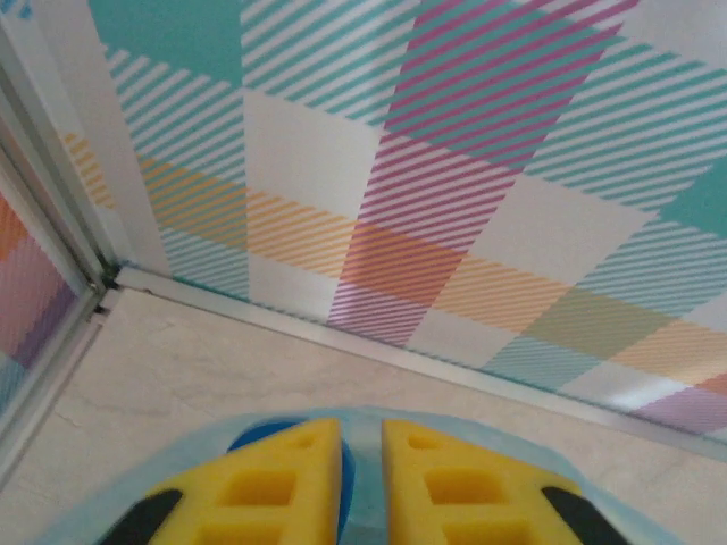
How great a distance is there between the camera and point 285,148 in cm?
29.6

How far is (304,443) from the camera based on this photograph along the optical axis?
0.264 feet

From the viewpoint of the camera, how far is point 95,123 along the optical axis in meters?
0.317

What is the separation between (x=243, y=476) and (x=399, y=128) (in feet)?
0.759

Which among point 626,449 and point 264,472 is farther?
point 626,449

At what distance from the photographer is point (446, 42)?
21.6cm

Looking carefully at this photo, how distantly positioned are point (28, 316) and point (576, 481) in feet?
1.802

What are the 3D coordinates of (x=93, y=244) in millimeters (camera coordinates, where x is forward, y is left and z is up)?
(433, 258, 29)

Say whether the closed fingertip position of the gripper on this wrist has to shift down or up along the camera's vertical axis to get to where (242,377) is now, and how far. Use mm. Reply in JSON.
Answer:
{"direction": "down", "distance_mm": 64}

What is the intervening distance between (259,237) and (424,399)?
0.753 ft

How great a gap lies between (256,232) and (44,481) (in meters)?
0.265

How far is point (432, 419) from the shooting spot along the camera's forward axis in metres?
0.442

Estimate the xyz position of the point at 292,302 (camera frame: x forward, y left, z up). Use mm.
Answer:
(466, 67, -30)

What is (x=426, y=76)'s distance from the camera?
233 millimetres

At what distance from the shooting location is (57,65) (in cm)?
28.1

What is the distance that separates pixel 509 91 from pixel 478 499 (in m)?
0.213

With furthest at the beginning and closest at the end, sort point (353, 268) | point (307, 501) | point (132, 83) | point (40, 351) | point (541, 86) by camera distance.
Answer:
point (40, 351), point (353, 268), point (132, 83), point (541, 86), point (307, 501)

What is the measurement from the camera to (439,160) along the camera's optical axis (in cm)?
27.6

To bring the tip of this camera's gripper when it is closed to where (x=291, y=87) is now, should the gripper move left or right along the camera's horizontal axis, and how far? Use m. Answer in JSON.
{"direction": "left", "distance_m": 0.039}

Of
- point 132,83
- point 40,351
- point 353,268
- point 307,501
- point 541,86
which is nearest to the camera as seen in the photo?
point 307,501

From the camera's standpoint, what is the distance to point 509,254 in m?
0.332

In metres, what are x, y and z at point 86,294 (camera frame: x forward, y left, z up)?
(0.470, 0.287, -0.022)

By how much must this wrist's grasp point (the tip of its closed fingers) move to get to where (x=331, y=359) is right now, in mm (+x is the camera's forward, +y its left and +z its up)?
(363, 27, -52)

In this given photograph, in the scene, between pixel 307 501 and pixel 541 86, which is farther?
pixel 541 86

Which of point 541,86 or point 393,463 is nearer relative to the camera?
point 393,463

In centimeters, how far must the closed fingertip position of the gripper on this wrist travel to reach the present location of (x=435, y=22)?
19.7

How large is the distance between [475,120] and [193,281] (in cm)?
34.6
